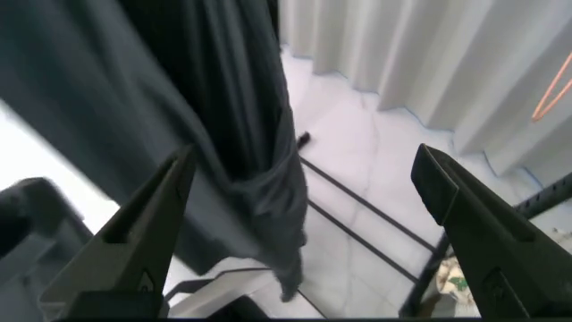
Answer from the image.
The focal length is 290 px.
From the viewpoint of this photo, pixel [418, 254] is 1.070 meters away.
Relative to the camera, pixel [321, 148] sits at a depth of 1.349 meters.
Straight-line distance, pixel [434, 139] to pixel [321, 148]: 0.533 meters.
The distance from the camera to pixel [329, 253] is 1.085 meters.
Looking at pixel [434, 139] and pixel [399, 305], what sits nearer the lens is pixel [399, 305].
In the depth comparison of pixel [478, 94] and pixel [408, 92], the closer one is pixel [478, 94].
